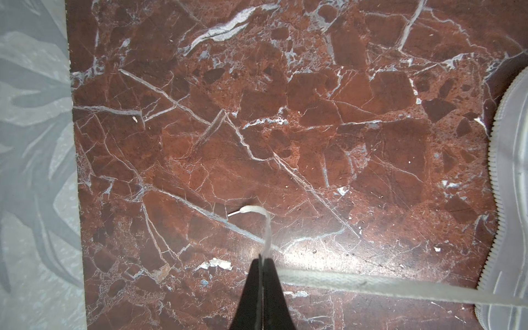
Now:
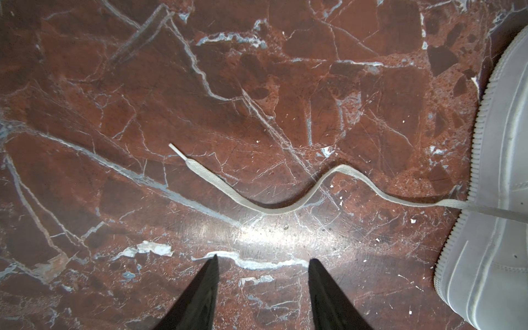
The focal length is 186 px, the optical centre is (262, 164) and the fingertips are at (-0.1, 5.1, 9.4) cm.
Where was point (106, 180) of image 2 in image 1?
[192, 217]
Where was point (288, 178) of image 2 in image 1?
[313, 213]
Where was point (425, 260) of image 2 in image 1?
[461, 289]
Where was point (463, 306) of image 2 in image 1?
out of view
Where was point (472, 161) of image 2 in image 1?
[494, 191]
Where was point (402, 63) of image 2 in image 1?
[399, 117]
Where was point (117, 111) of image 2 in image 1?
[198, 174]
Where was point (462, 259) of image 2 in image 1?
[498, 290]
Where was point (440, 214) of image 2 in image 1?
[468, 243]
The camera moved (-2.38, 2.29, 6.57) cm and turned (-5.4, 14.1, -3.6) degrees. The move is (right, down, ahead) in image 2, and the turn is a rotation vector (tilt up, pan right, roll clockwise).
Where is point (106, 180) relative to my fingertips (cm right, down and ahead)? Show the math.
Match in image 1: (192, 217)
Lens distortion: small
With the camera's turn undone = (192, 217) rotated by (5.4, -14.1, 3.6) degrees = (132, 198)
Parallax in x = 132 - 106 = 26 px
Pixels from centre = 132 - 262 = -130 px
Depth = (focal length × move right - pixels from centre × move ahead) / parallax = (186 × (-2.38) - (-130) × 6.57) / 26 = (-442.68 - (-854.1)) / 26 = 411.42 / 26 = 15.8 cm
Right of the camera = (x - centre x) × depth / focal length = (106 - 262) × 15.8 / 186 = -13.3 cm
Down from the camera = (y - centre y) × depth / focal length = (180 - 164) × 15.8 / 186 = 1.4 cm
From the fingertips = (right, down, depth) - fingertips = (-13.3, 1.4, 15.8) - (-0.1, 5.1, 9.4) = (-13.2, -3.7, 6.4) cm
Is that point where the fingertips would close? no
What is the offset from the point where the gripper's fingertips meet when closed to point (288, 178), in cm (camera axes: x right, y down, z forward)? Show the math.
Match in image 1: (313, 213)
Lens distortion: small
With the camera's turn undone = (313, 213) rotated by (5.4, -14.1, 3.6) degrees = (263, 195)
Parallax in x = 263 - 288 = -25 px
Pixels from centre = 263 - 262 = 1 px
Depth = (focal length × move right - pixels from centre × move ahead) / parallax = (186 × (-2.38) - 1 × 6.57) / (-25) = (-442.68 - 6.57) / (-25) = -449.25 / (-25) = 18.0 cm
Right of the camera = (x - centre x) × depth / focal length = (288 - 262) × 18.0 / 186 = 2.5 cm
Down from the camera = (y - centre y) × depth / focal length = (178 - 164) × 18.0 / 186 = 1.4 cm
From the fingertips = (right, down, depth) - fingertips = (2.5, 1.4, 18.0) - (-0.1, 5.1, 9.4) = (2.6, -3.7, 8.6) cm
Is that point where the fingertips would close? no
